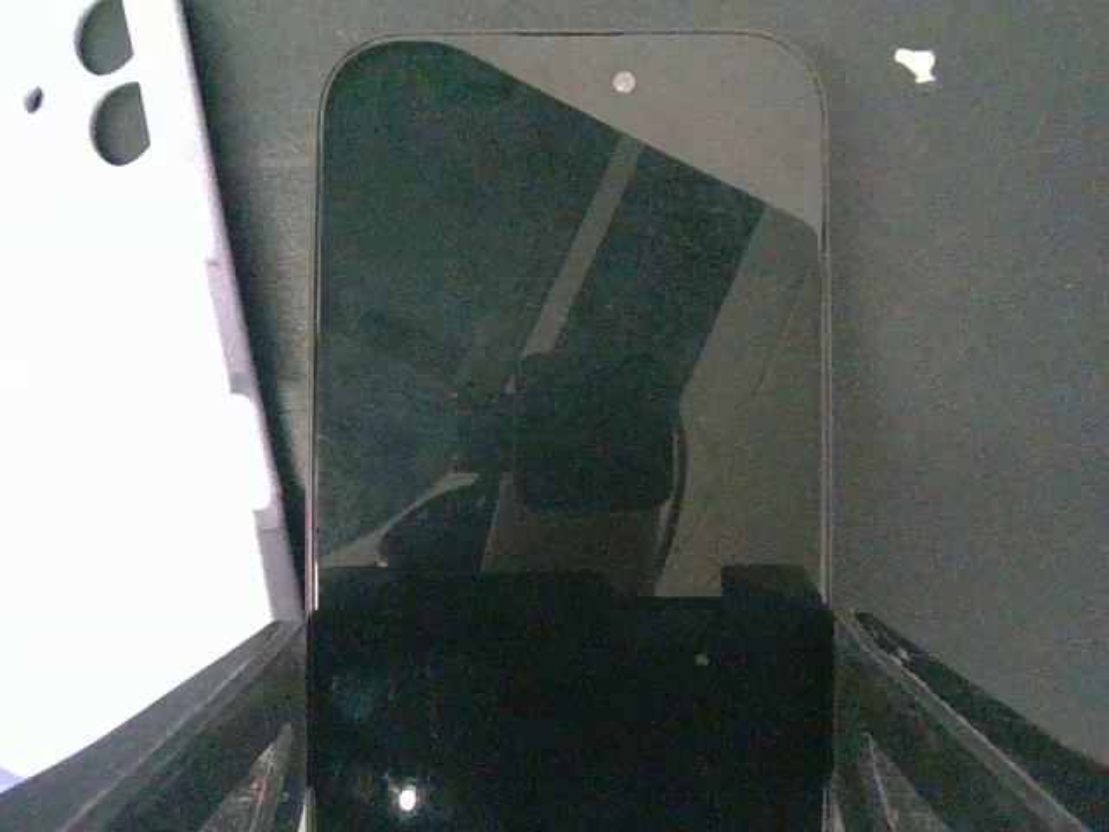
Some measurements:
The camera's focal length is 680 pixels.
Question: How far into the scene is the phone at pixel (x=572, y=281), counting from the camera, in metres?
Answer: 0.094 m.

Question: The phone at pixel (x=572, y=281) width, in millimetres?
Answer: 71 mm.

